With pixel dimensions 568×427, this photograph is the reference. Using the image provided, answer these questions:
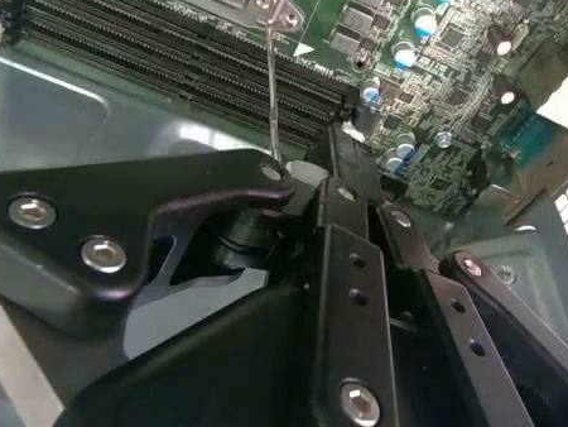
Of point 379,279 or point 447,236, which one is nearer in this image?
point 379,279

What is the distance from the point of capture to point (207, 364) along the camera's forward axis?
0.226ft

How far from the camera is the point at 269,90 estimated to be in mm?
209

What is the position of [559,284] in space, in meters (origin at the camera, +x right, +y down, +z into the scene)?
(0.098, 0.025, 0.173)

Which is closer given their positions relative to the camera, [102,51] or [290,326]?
[290,326]

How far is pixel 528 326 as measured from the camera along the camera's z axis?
0.330ft

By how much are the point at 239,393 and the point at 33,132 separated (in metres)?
0.167

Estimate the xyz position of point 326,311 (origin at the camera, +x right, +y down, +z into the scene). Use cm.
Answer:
(0.6, 1.5, 7.6)

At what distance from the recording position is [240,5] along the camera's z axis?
18.5cm

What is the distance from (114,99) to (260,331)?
17.5 cm

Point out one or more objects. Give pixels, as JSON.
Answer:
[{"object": "thin wire lever", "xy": [273, 85]}]

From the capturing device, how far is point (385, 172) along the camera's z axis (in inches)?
9.42

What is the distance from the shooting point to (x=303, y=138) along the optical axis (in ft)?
0.749

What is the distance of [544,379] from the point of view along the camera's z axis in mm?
94

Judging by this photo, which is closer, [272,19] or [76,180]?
[76,180]

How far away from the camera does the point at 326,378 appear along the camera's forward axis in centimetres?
6.5

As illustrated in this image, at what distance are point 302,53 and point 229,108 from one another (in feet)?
0.141

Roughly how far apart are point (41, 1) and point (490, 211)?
20.9 cm
